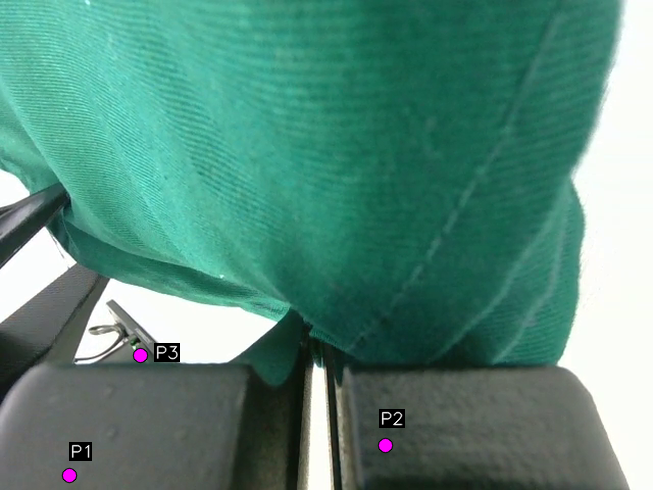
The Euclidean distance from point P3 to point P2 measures 47 centimeters.
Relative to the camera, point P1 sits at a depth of 3 centimeters.
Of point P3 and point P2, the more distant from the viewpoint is point P3.
